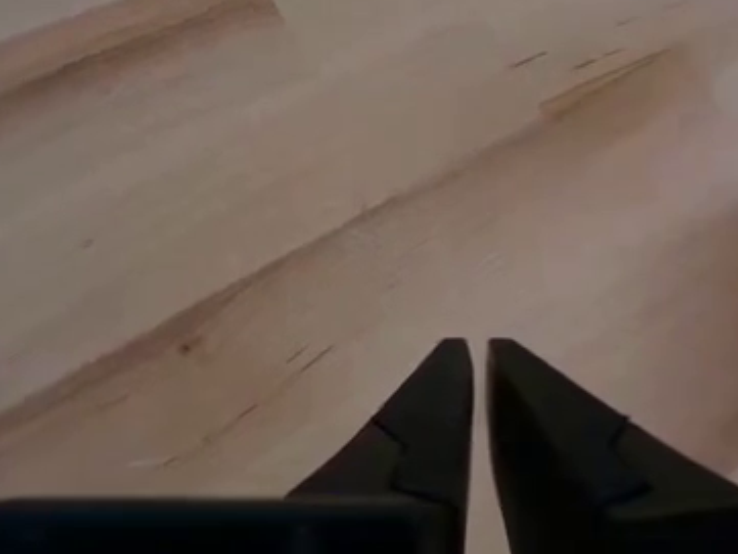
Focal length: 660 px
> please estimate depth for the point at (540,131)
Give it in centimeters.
22.8 cm.
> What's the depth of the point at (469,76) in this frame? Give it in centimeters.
22.6 cm.
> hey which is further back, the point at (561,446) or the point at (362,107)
The point at (362,107).
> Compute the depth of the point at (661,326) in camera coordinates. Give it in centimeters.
22.5 cm.
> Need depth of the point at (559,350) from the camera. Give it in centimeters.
21.5 cm.
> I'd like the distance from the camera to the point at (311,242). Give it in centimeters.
20.5 cm.
